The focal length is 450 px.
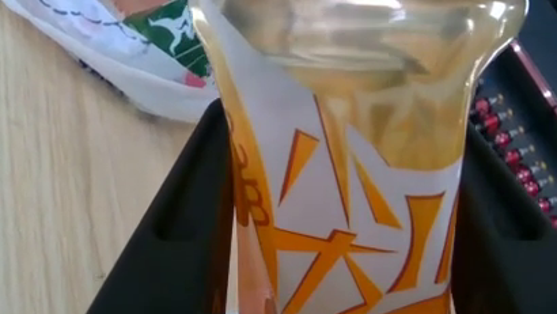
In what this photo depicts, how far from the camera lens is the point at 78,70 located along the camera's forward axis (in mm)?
286

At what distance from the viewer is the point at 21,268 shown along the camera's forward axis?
7.77 inches

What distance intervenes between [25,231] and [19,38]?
11.4 centimetres

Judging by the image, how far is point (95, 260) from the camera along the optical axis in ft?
0.772

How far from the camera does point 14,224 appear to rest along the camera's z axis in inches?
7.97

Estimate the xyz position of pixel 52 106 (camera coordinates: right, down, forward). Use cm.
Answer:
(-12.6, -2.8, 25.2)

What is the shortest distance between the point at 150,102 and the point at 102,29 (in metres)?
0.067

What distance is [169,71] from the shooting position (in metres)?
0.298

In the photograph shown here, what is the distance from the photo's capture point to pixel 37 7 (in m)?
0.255

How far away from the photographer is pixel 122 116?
30.9 centimetres

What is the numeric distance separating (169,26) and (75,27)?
63 mm

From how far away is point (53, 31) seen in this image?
0.862 feet

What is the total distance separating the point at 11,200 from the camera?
207 mm

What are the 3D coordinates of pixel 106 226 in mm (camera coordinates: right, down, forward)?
(-94, 38, 252)

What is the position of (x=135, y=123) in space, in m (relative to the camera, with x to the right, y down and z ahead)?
(-0.101, -0.024, 0.318)

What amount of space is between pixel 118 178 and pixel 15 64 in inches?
3.33

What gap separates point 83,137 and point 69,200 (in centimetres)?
4.4

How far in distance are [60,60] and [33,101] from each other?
4.4 cm
